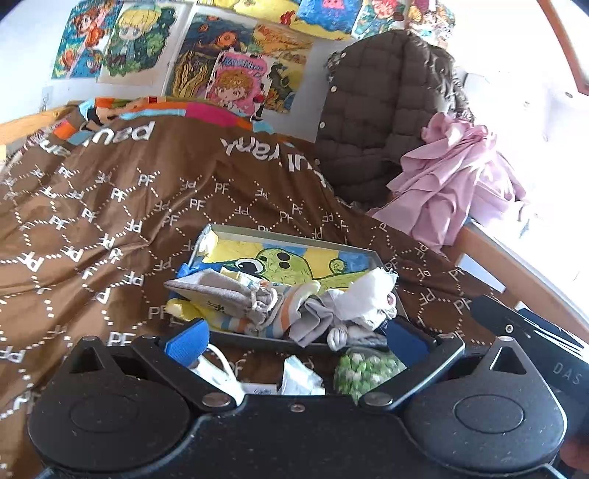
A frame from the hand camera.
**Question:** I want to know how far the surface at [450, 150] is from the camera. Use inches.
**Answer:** 23.8 in

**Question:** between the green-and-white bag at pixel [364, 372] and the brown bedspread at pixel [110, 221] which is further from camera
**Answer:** The brown bedspread

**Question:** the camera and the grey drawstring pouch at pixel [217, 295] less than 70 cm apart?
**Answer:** Yes

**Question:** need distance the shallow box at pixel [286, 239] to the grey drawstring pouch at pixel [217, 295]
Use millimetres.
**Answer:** 242 mm

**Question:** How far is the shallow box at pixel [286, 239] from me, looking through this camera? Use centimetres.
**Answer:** 55.7 cm

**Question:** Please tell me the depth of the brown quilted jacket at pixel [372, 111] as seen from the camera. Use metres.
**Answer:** 0.766 m

